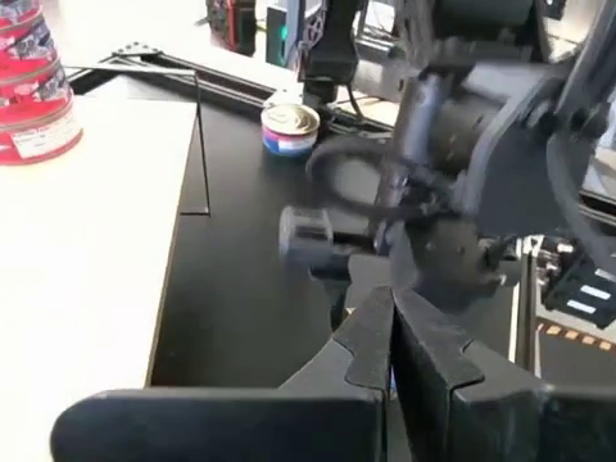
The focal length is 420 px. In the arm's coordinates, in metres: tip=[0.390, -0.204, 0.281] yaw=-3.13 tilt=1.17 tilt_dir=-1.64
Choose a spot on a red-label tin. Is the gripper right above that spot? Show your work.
Red-label tin: pixel (7, 72)
Going straight down, the gripper lands: below the image
Gap right in the image ≈ -0.237 m
Gap up in the image ≈ 0.209 m
Image right, in the arm's axes = (cos(yaw), sin(yaw)) = (cos(-3.13), sin(-3.13)) = (-1.000, -0.012)
Image up, in the arm's axes = (-sin(yaw), cos(yaw)) = (0.012, -1.000)
Move = gap right × image right + gap up × image up = -0.237 × (-1.000, -0.012) + 0.209 × (0.012, -1.000) = (0.240, -0.206) m
Target = tip + move = (0.390, -0.204) + (0.240, -0.206) = (0.630, -0.410) m
Length of the move = √(0.240² + (-0.206)²) = 0.316 m
Lined up (within 0.02 m)? 0.316 ≥ 0.02, so no
